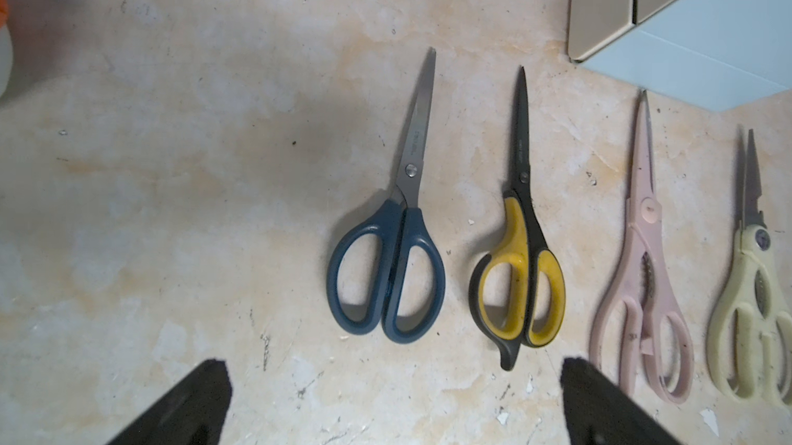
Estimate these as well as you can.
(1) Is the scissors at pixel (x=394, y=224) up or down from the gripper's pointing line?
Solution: down
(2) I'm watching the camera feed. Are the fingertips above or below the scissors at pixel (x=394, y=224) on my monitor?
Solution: below
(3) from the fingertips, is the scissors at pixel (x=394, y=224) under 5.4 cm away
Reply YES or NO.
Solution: NO
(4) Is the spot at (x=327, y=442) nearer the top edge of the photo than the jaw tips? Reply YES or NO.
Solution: NO
